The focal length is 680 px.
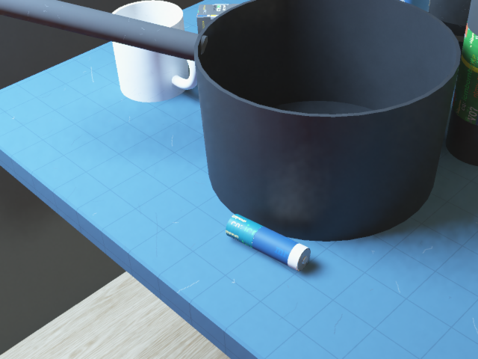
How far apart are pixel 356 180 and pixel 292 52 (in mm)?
193

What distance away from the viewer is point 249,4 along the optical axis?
1.917 ft

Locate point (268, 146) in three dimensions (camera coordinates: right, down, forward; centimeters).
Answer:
(2.0, -2.3, 47.4)

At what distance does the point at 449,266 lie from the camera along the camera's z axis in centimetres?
49.2

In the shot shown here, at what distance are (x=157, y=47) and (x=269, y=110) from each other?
0.14 metres

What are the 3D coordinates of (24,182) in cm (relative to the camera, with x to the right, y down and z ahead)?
(-19.7, 0.3, 62.7)

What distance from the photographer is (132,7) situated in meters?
0.69

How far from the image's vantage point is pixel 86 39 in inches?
41.93

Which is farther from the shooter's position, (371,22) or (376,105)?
(376,105)

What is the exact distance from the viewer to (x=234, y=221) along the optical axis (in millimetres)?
514

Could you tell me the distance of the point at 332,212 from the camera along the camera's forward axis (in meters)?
0.50

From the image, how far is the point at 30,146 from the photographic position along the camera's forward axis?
63.1 cm

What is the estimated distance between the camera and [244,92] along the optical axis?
62.9 cm

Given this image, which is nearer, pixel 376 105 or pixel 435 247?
pixel 435 247

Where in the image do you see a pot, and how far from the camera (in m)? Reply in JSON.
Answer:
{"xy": [307, 74], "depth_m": 0.645}

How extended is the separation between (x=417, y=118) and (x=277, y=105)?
8.42 inches

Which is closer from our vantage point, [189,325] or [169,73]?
[169,73]

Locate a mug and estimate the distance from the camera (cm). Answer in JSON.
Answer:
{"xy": [150, 67], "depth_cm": 65.7}

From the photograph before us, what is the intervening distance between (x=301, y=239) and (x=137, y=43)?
20.2 centimetres
